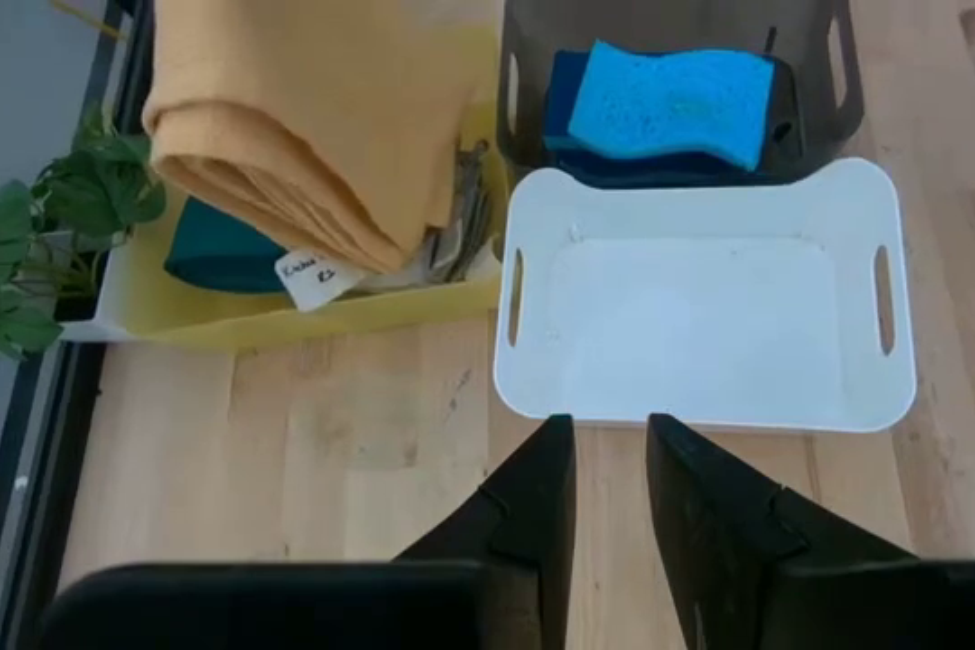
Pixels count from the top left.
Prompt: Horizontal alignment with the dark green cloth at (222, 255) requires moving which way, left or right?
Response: In the photo, the dark green cloth is found to the left of the gripper.

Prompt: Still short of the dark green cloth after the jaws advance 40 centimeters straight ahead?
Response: Nope

